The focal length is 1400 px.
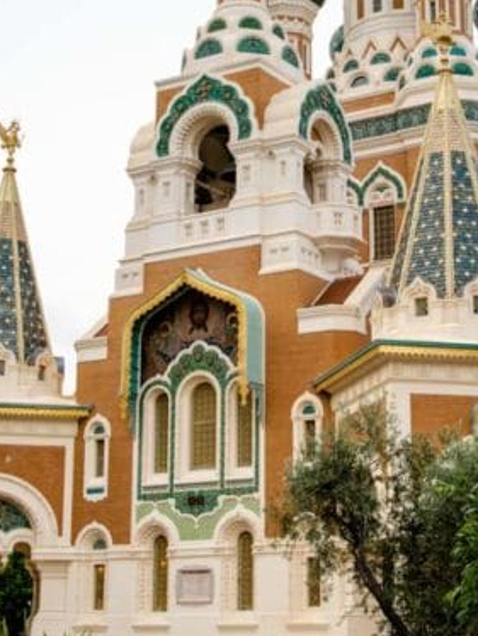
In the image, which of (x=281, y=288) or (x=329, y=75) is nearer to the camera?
(x=281, y=288)

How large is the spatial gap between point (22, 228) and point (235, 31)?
6258 mm

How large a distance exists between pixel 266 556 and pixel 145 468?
353cm

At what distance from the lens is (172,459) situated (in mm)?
27366

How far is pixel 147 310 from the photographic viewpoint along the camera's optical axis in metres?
27.8

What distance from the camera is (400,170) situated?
31833 mm

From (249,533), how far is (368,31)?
49.5ft

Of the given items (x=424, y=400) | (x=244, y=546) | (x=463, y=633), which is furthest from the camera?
(x=244, y=546)

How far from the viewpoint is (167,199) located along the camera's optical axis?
2872 centimetres

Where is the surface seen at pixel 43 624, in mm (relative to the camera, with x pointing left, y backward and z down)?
(3832, -28202, 6013)

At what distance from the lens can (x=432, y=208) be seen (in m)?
24.3

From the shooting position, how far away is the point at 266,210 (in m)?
27.3

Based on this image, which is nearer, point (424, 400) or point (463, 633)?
point (463, 633)

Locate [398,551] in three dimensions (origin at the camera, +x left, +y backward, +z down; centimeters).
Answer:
(-189, -1661, 274)

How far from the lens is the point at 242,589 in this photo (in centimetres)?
2615

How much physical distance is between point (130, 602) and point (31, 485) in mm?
3176

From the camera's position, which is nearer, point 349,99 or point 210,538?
point 210,538

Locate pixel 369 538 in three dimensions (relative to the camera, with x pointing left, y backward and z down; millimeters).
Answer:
(-1568, -16854, 2619)

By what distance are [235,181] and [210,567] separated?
8.35 meters

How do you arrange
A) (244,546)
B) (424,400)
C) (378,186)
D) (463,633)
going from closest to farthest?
(463,633)
(424,400)
(244,546)
(378,186)

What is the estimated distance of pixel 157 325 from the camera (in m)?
28.2

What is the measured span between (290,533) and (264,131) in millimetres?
11607

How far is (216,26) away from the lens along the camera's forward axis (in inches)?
1162
